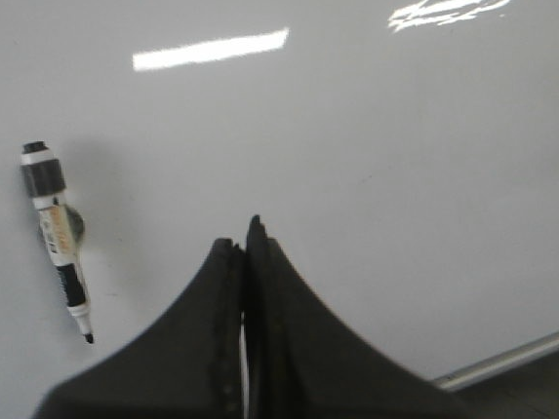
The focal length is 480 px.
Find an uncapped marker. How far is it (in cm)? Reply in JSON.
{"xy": [58, 227], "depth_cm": 31.5}
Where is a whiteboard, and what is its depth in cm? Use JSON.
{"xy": [374, 167], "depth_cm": 39.8}
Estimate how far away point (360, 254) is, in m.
0.404
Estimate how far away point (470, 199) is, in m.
0.422
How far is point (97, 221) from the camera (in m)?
0.348
